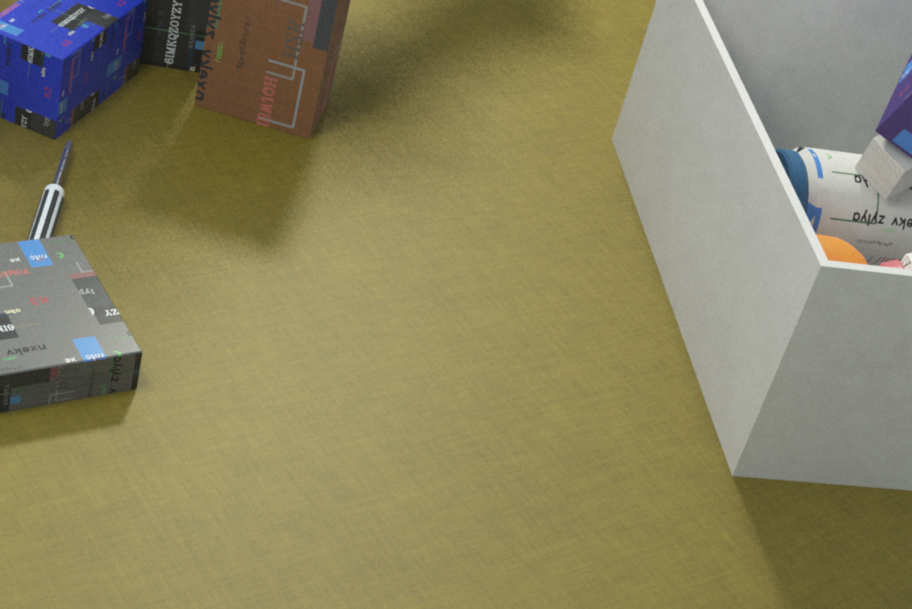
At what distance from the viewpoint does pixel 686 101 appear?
1.318m

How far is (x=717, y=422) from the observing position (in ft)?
3.938

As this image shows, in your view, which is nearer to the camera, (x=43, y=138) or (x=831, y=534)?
(x=831, y=534)

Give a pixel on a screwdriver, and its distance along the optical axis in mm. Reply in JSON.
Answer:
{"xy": [50, 201], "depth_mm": 1215}

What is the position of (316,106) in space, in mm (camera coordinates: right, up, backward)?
(-105, 149, -1362)

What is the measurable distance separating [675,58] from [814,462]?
0.344 meters

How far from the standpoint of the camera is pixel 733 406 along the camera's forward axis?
117.7 cm

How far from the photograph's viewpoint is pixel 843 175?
4.405 feet

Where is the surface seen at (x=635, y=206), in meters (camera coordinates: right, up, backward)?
(0.139, 0.076, -1.405)

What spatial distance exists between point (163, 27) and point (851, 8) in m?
0.536

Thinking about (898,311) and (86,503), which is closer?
(86,503)

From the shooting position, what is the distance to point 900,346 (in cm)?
111.7

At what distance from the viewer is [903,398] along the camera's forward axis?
1.145 metres

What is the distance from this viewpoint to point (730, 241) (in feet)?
3.969

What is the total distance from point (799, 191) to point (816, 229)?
32 mm

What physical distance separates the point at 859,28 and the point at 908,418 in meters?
0.406

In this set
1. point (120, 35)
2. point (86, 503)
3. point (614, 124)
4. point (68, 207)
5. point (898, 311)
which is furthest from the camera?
point (614, 124)

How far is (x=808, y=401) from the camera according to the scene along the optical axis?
1.136 metres
